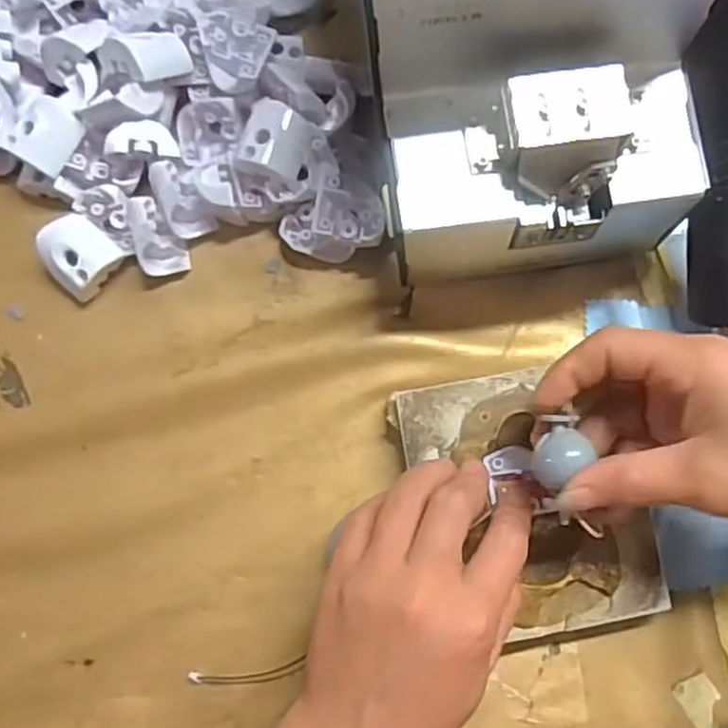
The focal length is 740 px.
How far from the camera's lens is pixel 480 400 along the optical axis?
1.066 feet

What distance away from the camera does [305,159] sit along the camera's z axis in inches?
13.78

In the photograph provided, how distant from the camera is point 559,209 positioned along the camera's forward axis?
290 millimetres

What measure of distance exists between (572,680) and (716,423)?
0.513 feet

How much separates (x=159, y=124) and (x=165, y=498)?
0.17 meters

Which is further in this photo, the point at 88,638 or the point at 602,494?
the point at 88,638

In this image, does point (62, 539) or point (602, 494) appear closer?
point (602, 494)

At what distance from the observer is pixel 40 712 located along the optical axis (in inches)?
13.56

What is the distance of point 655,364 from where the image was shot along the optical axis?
24.6 centimetres

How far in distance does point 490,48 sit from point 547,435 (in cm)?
15.0

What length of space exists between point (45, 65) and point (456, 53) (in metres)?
0.20

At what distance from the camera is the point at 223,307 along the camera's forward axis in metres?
0.37

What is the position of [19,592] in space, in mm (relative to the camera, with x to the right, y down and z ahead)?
(-151, 104, 353)

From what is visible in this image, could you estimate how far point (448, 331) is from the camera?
1.161ft

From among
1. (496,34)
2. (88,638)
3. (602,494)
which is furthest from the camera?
(88,638)

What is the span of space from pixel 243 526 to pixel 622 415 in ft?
0.59

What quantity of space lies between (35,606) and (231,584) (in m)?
0.09

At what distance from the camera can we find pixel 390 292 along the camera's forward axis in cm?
36.0

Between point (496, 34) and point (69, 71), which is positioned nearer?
point (496, 34)

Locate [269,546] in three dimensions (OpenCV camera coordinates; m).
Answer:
(-0.040, 0.085, 0.343)

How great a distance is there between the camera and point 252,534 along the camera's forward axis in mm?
346

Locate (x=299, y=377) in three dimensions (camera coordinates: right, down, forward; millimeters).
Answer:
(-27, 8, 354)

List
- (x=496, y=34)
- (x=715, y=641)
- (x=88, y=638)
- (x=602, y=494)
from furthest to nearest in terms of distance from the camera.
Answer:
(x=88, y=638)
(x=715, y=641)
(x=496, y=34)
(x=602, y=494)
